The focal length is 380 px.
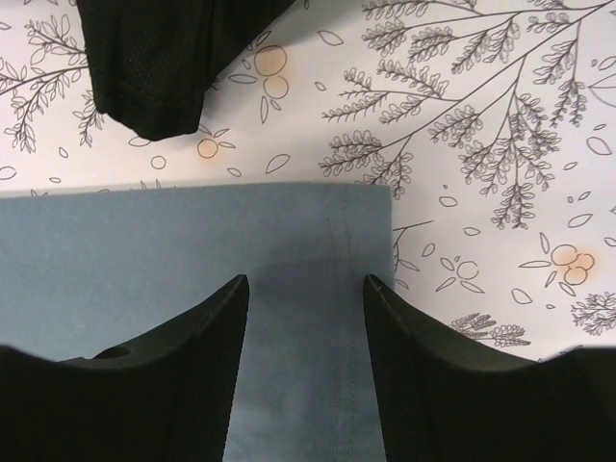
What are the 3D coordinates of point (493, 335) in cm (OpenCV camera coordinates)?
(7.7, 4.2, 15.6)

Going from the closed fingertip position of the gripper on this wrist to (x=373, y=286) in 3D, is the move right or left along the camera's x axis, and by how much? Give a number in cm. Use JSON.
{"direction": "right", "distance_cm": 2.4}

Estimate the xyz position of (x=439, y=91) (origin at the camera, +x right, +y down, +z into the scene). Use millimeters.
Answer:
(49, -53, 140)

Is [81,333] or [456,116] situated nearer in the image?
[456,116]

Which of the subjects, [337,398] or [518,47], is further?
[337,398]

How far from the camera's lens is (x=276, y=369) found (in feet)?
0.542

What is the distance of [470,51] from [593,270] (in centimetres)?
9.7

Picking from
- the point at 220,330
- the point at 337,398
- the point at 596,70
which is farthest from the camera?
the point at 337,398

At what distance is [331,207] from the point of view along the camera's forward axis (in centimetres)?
15.2

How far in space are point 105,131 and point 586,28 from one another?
0.187 metres

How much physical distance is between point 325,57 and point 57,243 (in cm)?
13.9

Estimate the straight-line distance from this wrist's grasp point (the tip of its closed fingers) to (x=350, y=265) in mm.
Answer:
21

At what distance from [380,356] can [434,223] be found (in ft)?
0.206

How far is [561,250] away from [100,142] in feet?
0.632

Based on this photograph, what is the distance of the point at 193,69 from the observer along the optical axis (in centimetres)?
11.3

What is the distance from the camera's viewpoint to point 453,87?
0.139m

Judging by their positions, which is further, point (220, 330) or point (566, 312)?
point (566, 312)

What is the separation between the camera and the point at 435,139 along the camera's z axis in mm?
144

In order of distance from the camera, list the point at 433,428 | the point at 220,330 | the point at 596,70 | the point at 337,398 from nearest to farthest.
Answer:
the point at 433,428, the point at 220,330, the point at 596,70, the point at 337,398

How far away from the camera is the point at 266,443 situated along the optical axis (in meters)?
0.171

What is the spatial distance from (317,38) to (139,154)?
0.086 m

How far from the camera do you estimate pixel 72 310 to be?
0.170 m

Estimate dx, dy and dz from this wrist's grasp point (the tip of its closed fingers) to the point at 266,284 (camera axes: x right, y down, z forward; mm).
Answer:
(-17, 2, 11)

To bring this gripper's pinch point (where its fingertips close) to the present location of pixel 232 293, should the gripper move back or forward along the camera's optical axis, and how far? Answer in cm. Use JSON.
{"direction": "back", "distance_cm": 2.7}

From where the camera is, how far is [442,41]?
0.449 ft

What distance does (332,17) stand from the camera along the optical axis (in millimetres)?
139

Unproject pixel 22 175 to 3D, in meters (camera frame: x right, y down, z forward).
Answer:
(-0.126, -0.026, 0.165)
